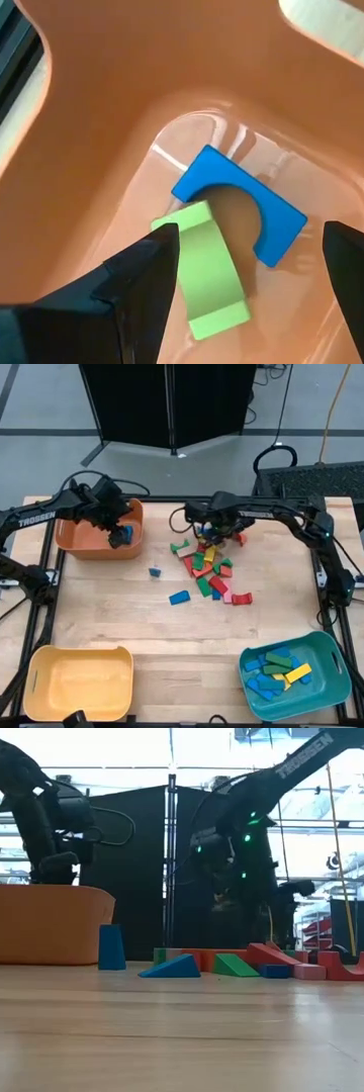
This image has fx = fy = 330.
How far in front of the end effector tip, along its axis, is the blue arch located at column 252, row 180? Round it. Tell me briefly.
Around 2in forward.
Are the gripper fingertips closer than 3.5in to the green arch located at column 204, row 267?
yes
